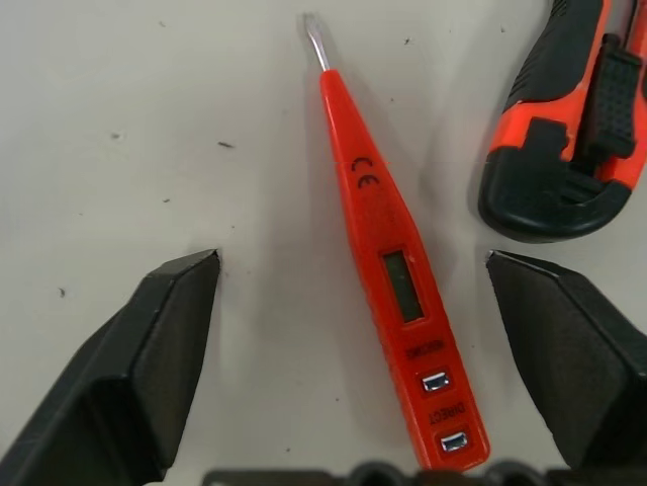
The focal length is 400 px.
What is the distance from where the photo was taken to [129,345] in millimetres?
62

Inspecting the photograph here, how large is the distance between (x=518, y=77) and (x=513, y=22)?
17 millimetres

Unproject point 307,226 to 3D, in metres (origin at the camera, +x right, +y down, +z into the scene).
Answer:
(-0.004, -0.005, 0.102)

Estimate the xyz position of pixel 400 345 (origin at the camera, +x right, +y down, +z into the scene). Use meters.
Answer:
(0.018, 0.024, 0.094)

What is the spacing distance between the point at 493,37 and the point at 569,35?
1.8 cm

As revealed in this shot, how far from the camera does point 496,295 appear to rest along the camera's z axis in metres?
0.102

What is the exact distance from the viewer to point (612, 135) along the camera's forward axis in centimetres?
9.6

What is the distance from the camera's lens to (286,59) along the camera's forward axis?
10.6cm

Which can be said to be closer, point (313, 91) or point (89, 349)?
point (89, 349)

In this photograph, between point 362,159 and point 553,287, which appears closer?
point 553,287

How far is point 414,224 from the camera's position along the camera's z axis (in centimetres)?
10.0

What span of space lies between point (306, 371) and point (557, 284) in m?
0.060

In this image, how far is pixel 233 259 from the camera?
0.334ft

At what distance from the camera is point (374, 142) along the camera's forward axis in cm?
10.6

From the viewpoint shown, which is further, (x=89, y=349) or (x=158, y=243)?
(x=158, y=243)

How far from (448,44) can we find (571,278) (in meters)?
0.072

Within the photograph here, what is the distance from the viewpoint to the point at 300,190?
103mm

